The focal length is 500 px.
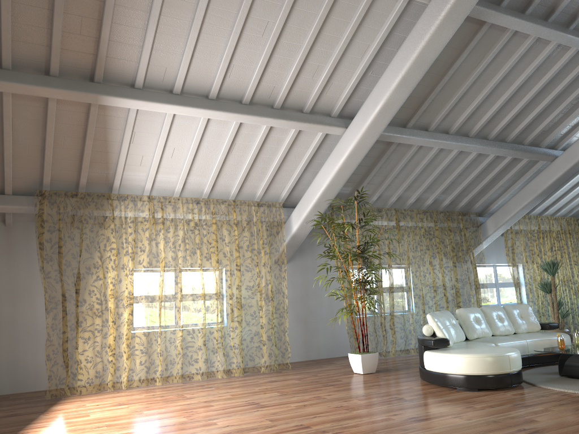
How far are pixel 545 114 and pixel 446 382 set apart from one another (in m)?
4.97

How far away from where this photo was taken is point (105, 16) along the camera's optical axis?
4796 millimetres

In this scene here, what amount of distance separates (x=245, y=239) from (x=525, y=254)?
11.8m

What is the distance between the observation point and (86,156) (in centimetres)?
620

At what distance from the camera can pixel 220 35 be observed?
17.6 ft

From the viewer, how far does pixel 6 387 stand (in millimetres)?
6566

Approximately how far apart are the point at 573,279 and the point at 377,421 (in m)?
15.8

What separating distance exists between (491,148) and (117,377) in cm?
1059

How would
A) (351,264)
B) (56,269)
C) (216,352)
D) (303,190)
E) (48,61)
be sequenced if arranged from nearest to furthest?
(48,61) < (351,264) < (303,190) < (216,352) < (56,269)

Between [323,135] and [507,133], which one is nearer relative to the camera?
[323,135]

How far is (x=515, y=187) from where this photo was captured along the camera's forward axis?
9.66 meters

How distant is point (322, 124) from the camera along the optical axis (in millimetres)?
6535

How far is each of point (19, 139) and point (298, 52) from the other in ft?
11.1

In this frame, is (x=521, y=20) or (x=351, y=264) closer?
(x=521, y=20)

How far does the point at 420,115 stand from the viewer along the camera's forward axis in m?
7.28

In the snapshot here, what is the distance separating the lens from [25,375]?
21.9ft

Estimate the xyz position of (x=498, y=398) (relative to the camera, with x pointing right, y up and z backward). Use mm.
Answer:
(1990, -1721, -4763)

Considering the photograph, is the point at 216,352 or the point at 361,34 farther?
the point at 216,352

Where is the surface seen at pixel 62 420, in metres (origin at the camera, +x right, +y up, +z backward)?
(-2.15, -1.93, -4.76)

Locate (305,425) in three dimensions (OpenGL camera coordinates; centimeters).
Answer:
(13, -170, -410)

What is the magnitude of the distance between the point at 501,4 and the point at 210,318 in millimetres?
9810

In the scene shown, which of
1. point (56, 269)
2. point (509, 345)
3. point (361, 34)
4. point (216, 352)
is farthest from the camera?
point (56, 269)

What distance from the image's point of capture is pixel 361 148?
21.7 feet
